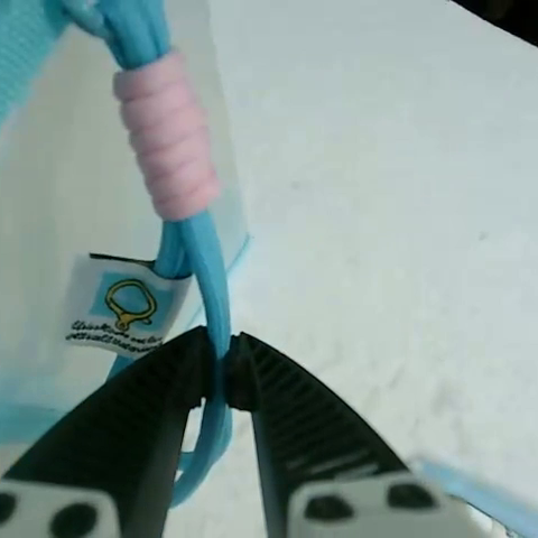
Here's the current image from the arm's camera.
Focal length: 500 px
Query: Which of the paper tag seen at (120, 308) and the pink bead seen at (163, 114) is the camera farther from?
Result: paper tag
